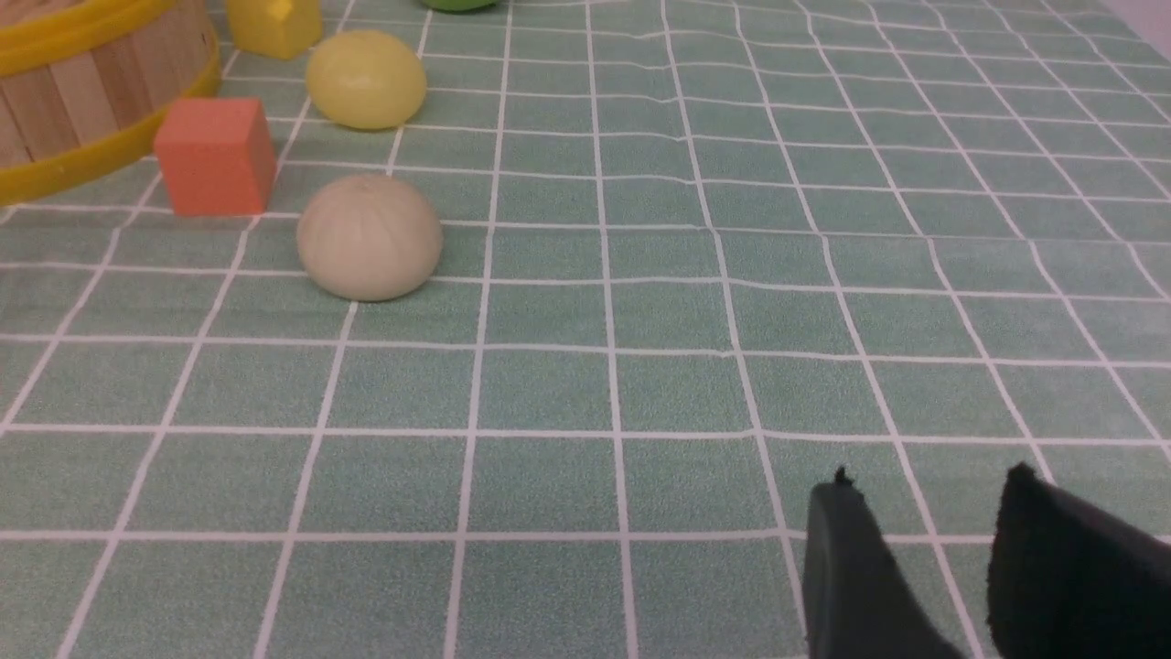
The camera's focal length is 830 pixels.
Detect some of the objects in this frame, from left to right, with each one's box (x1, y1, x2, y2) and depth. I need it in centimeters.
1. wooden bowl: [0, 0, 220, 205]; 34.3 cm
2. yellow round object: [0, 0, 221, 208]; 35.4 cm
3. orange block: [154, 98, 276, 216]; 33.3 cm
4. beige round object: [296, 174, 444, 302]; 29.9 cm
5. yellow round object: [306, 29, 427, 130]; 39.0 cm

